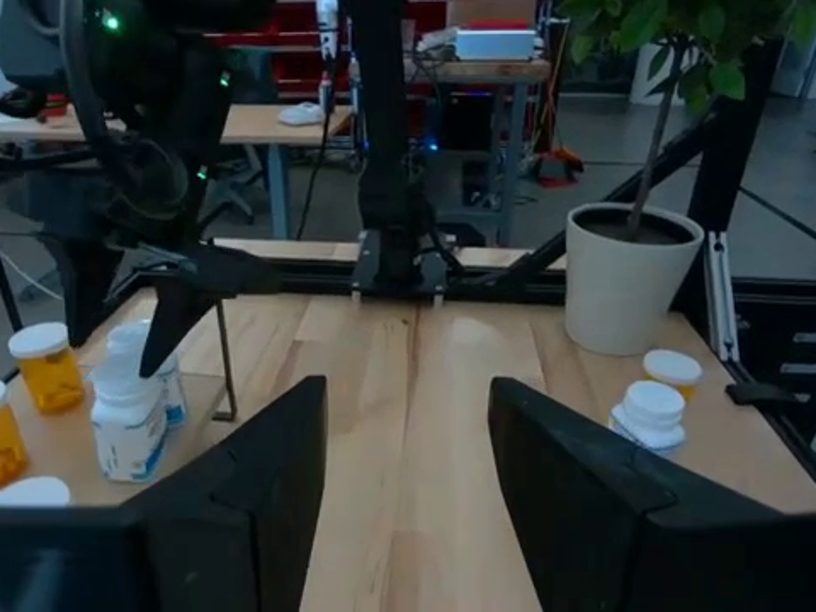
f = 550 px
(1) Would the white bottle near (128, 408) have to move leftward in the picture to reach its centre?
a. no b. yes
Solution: a.
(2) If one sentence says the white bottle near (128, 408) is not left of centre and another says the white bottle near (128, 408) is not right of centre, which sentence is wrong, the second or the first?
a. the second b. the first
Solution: b.
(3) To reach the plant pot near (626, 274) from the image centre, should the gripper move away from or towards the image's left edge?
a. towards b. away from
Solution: b.
